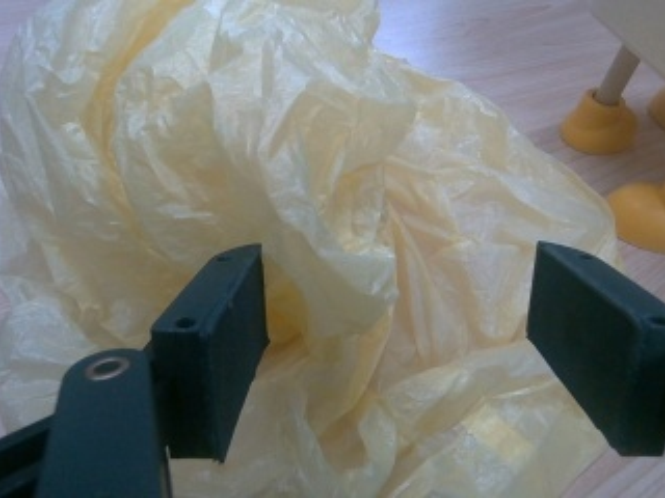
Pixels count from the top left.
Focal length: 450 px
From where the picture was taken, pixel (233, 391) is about 77 millimetres away.
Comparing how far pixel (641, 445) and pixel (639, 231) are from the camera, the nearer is pixel (641, 445).
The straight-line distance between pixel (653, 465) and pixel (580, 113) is 196 millimetres.
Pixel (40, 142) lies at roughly 99 millimetres from the camera.
